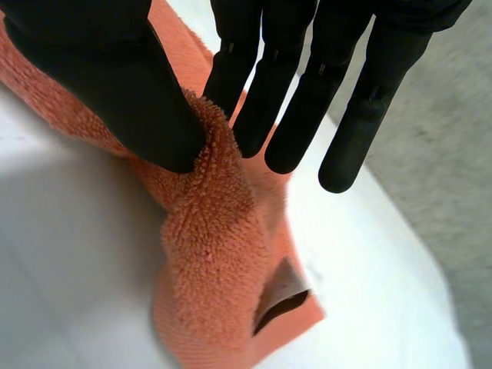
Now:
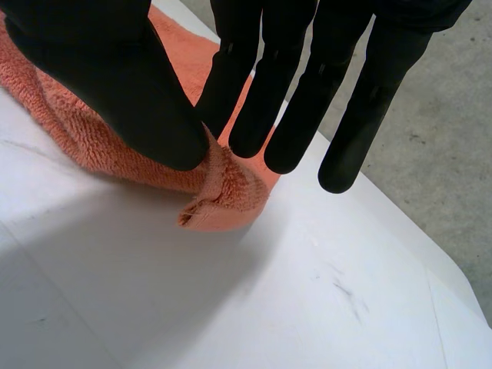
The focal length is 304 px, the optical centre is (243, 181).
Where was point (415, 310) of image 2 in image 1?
[386, 303]
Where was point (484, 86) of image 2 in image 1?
out of view
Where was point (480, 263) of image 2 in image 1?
[462, 269]
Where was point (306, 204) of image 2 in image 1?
[294, 181]
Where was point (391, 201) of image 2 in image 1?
[387, 195]
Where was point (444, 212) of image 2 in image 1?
[438, 214]
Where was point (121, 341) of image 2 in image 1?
[60, 283]
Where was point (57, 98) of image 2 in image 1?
hidden
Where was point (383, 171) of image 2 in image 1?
[384, 164]
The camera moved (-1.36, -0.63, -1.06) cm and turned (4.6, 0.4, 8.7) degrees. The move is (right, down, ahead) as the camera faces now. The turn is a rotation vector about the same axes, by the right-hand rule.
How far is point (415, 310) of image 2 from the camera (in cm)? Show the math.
Same point in image 1: (386, 303)
Lens distortion: small
With the camera's turn undone = (386, 303) rotated by (-4.6, -0.4, -8.7) degrees = (407, 308)
Shift in x = 407 - 415 = -8 px, too small to triangulate
Depth by eye ≈ 29.4 cm
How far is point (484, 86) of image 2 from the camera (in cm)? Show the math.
Same point in image 1: out of view, so can't triangulate
Depth by eye ≈ 46.7 cm
